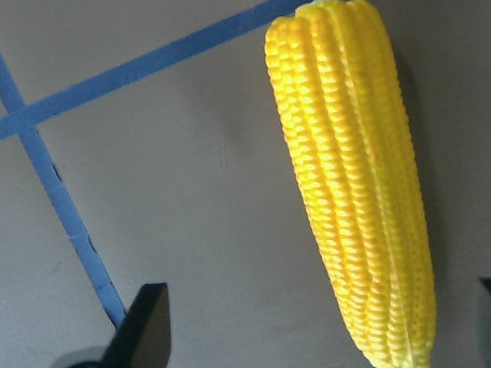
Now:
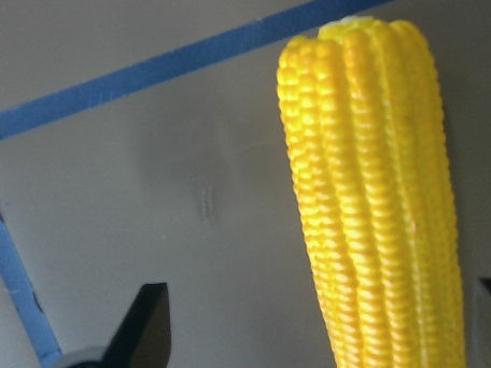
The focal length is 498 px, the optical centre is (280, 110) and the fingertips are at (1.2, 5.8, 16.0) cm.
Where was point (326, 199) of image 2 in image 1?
[305, 141]
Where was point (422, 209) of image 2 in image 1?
[380, 143]
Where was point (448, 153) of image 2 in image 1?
[404, 102]
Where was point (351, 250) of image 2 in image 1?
[327, 179]
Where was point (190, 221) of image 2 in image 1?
[208, 172]
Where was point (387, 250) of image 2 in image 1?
[354, 177]
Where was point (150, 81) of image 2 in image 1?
[169, 61]
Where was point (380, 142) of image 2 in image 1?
[342, 93]
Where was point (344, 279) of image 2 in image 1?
[324, 203]
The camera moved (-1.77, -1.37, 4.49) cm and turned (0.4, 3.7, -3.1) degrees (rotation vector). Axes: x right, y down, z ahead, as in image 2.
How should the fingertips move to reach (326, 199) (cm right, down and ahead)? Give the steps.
Match in image 1: (305, 141)
Lens distortion: small
Corrected for the turn = (305, 141) rotated by (-0.4, -3.7, 3.1) degrees = (271, 145)
Disparity in x = 271 − 326 = -55 px
Pixels from centre = 271 − 280 = -9 px
Depth = (focal length × move right − pixels from centre × move ahead) ÷ disparity = (498 × (-1.77) − (-9) × 4.49) ÷ (-55) = (-881.46 − (-40.41)) ÷ (-55) = -841.05 ÷ (-55) = 15.3 cm
Right of the camera = (x − centre x) × depth ÷ focal length = (326 − 280) × 15.3 ÷ 498 = 1.4 cm
Down from the camera = (y − centre y) × depth ÷ focal length = (199 − 110) × 15.3 ÷ 498 = 2.7 cm
From the fingertips = (right, down, depth) − fingertips = (1.4, 2.7, 15.3) − (1.2, 5.8, 16.0) = (0.2, -3.1, -0.7) cm
Would closing now pinch that exact spot? no
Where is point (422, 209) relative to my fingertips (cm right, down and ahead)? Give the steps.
Match in image 1: (380, 143)
Lens distortion: small
Corrected for the turn = (380, 143) rotated by (-0.4, -3.7, 3.1) degrees = (345, 151)
Disparity in x = 345 − 422 = -77 px
Pixels from centre = 345 − 280 = 65 px
Depth = (focal length × move right − pixels from centre × move ahead) ÷ disparity = (498 × (-1.77) − 65 × 4.49) ÷ (-77) = (-881.46 − 291.85) ÷ (-77) = -1173.31 ÷ (-77) = 15.2 cm
Right of the camera = (x − centre x) × depth ÷ focal length = (422 − 280) × 15.2 ÷ 498 = 4.3 cm
Down from the camera = (y − centre y) × depth ÷ focal length = (209 − 110) × 15.2 ÷ 498 = 3.0 cm
From the fingertips = (right, down, depth) − fingertips = (4.3, 3.0, 15.2) − (1.2, 5.8, 16.0) = (3.1, -2.8, -0.8) cm
Would closing now pinch that exact spot? no
